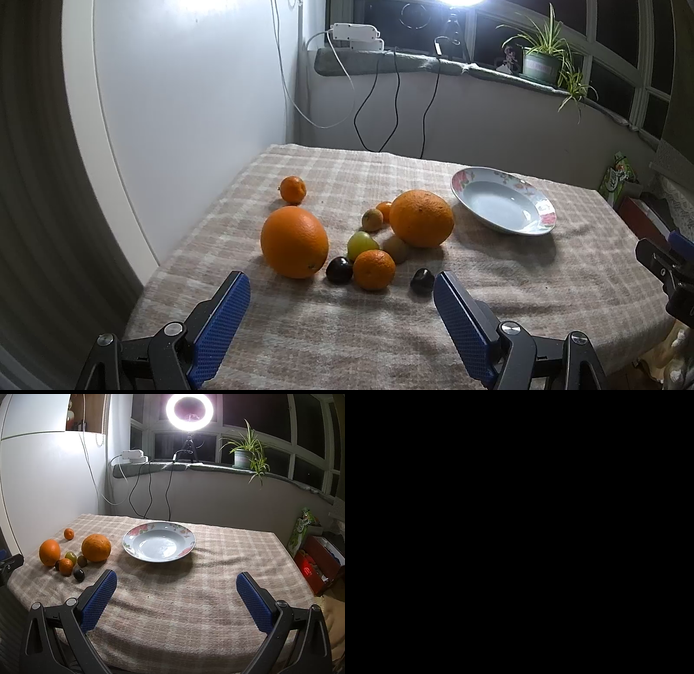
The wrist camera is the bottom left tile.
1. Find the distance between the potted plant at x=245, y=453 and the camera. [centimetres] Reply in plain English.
The z-distance from the camera to the potted plant at x=245, y=453 is 59.9 centimetres.
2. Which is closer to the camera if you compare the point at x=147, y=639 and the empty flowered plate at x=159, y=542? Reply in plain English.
Between the empty flowered plate at x=159, y=542 and the point at x=147, y=639, the nearer to the camera turns out to be the point at x=147, y=639.
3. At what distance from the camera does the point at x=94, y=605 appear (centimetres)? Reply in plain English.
The distance from the camera to the point at x=94, y=605 is 7.0 centimetres.
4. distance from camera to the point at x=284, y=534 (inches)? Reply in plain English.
The point at x=284, y=534 lies at roughly 28.4 inches from the camera.
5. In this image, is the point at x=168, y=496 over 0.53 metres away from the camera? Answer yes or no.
yes
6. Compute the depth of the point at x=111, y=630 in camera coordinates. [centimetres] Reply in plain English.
The distance between the lens and the point at x=111, y=630 is 16.8 centimetres.
